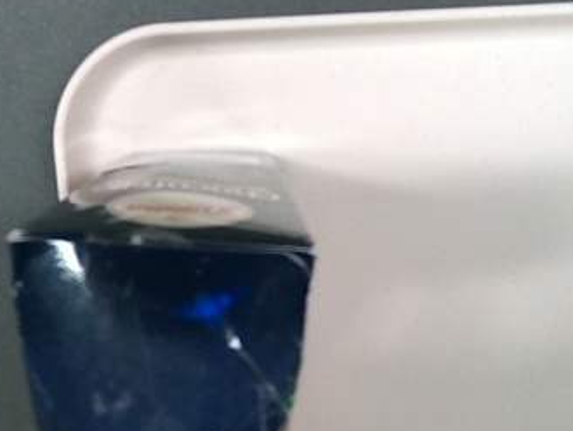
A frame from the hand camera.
[request] Report the depth value at point (129, 148). Answer in cm. Just the number.
[reply] 17
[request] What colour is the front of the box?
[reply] Dark blue
[request] Straight-line distance, the cookie box located at (164, 388) to point (129, 148)? Answer in cm. Just the number.
[reply] 10
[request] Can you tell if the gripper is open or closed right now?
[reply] No, the gripper's fingers aren't visible in this photo.
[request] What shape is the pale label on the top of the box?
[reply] Oval
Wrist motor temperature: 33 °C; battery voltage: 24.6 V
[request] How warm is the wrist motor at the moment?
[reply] 33 °C
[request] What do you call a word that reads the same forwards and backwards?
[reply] A palindrome
[request] I want to know how far the cookie box located at (164, 388) is from the camera. Answer in cm. Just the number.
[reply] 8
[request] Point (4, 247) — depth? Answer in cm. Just the number.
[reply] 17
